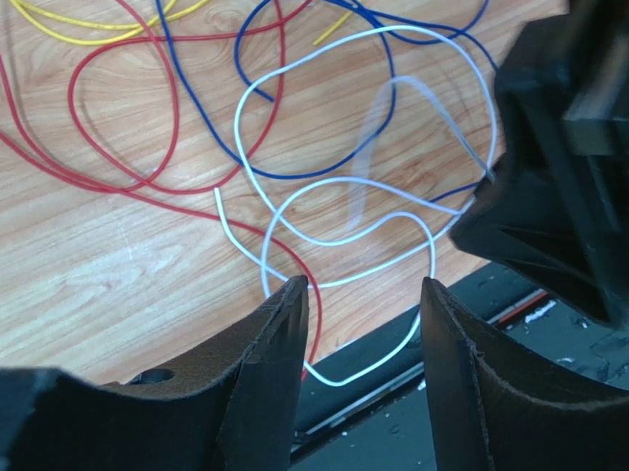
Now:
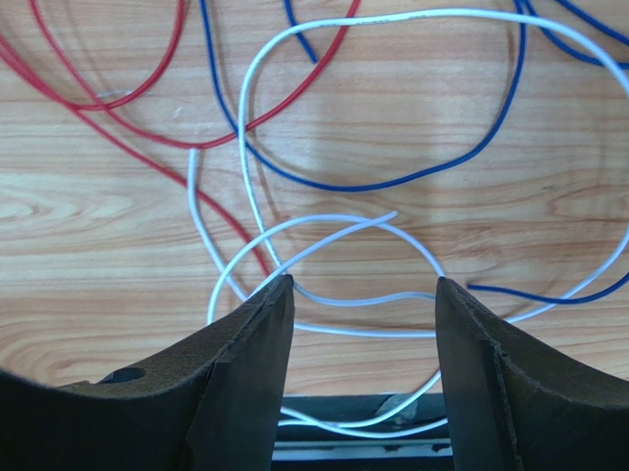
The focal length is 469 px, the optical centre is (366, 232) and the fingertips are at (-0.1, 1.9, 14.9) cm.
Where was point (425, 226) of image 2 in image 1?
[383, 177]
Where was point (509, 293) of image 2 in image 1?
[452, 192]
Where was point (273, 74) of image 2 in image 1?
[249, 119]
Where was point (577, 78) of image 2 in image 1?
[424, 55]
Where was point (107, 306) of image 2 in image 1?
[186, 339]
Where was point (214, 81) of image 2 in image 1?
[215, 137]
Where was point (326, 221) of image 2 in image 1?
[319, 201]
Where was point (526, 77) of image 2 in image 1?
[396, 65]
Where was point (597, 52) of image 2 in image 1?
[428, 34]
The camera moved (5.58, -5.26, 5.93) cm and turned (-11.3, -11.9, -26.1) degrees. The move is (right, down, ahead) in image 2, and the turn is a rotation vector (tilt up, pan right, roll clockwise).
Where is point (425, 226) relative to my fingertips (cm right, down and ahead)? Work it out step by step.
Match in image 1: (383, 177)
Lens distortion: small
Corrected for the turn = (383, 177) rotated by (11.3, 11.9, 26.1) degrees = (529, 116)
Shift in y = 116 − 226 = -110 px
Pixels from centre = 116 − 232 = -116 px
Depth = (focal length × move down − pixels from centre × move ahead) / shift = (469 × (-5.26) − (-116) × 5.93) / (-110) = (-2466.94 − (-687.88)) / (-110) = -1779.06 / (-110) = 16.2 cm
Right of the camera = (x − centre x) × depth / focal length = (425 − 366) × 16.2 / 469 = 2.0 cm
Down from the camera = (y − centre y) × depth / focal length = (226 − 232) × 16.2 / 469 = -0.2 cm
From the fingertips = (right, down, depth) − fingertips = (2.0, -0.2, 16.2) − (-0.1, 1.9, 14.9) = (2.1, -2.1, 1.3) cm
Between the fingers? no
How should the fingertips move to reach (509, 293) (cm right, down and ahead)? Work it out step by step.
Match in image 1: (452, 192)
Lens distortion: small
Corrected for the turn = (452, 192) rotated by (11.3, 11.9, 26.1) degrees = (591, 163)
Shift in y = 163 − 293 = -130 px
Pixels from centre = 163 − 232 = -69 px
Depth = (focal length × move down − pixels from centre × move ahead) / shift = (469 × (-5.26) − (-69) × 5.93) / (-130) = (-2466.94 − (-409.17)) / (-130) = -2057.77 / (-130) = 15.8 cm
Right of the camera = (x − centre x) × depth / focal length = (509 − 366) × 15.8 / 469 = 4.8 cm
Down from the camera = (y − centre y) × depth / focal length = (293 − 232) × 15.8 / 469 = 2.1 cm
From the fingertips = (right, down, depth) − fingertips = (4.8, 2.1, 15.8) − (-0.1, 1.9, 14.9) = (4.9, 0.2, 0.9) cm
Between the fingers? maybe
